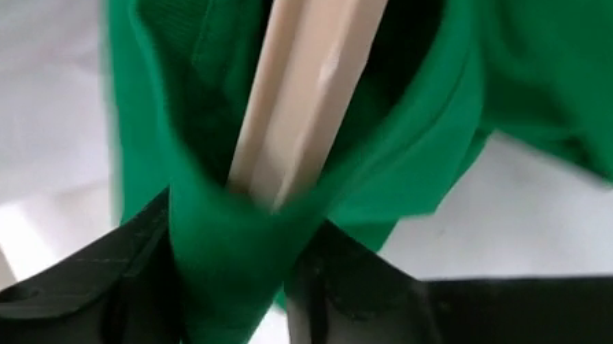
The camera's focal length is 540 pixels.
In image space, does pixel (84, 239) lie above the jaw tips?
no

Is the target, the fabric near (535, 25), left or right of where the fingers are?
right

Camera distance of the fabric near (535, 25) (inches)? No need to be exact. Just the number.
6

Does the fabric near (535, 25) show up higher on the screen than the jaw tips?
yes

